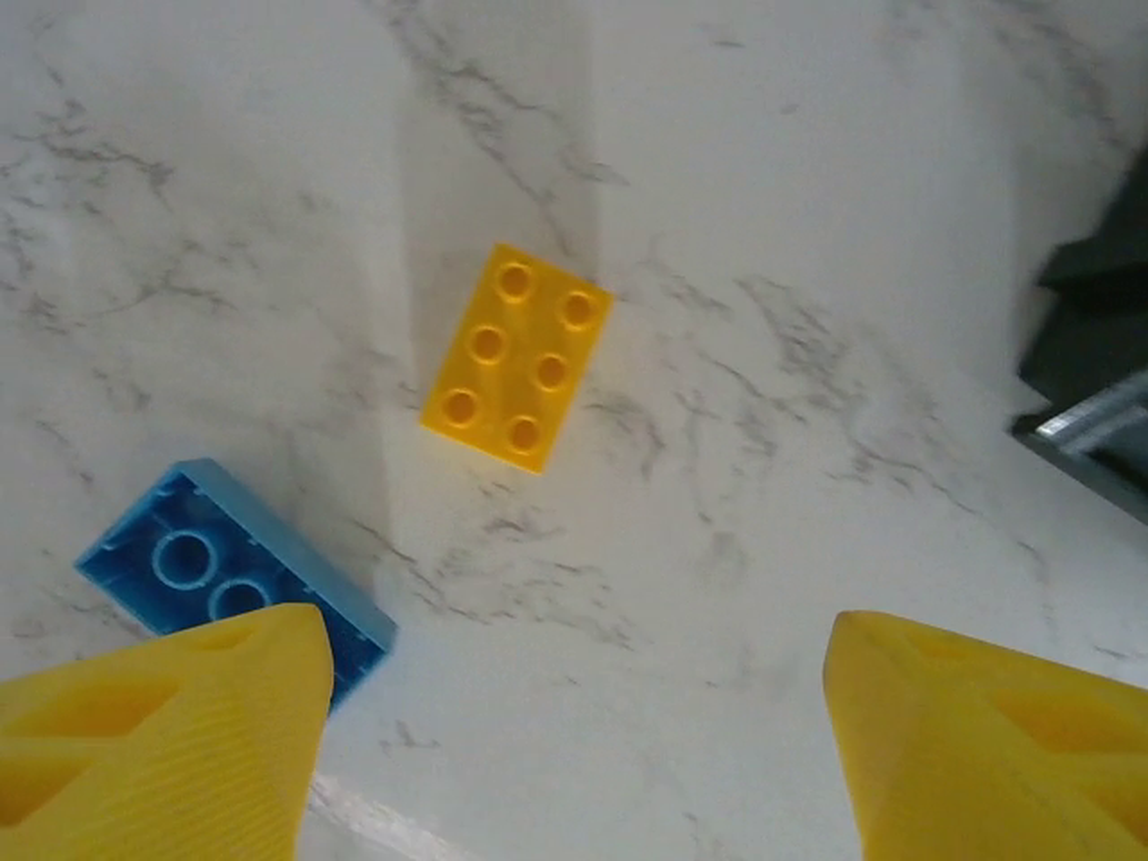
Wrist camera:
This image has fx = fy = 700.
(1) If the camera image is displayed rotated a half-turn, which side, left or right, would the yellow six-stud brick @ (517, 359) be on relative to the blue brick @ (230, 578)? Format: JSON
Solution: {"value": "left"}
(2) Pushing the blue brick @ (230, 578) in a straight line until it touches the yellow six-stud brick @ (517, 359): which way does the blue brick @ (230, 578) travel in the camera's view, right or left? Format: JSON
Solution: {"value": "right"}
